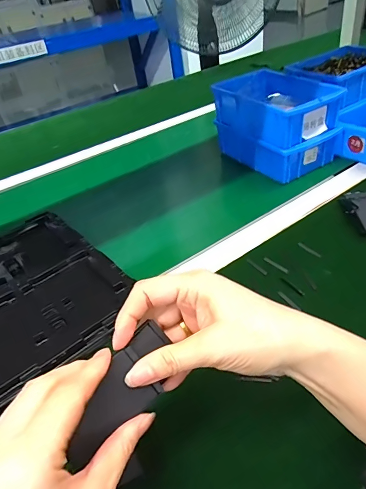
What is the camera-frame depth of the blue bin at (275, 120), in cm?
64.3
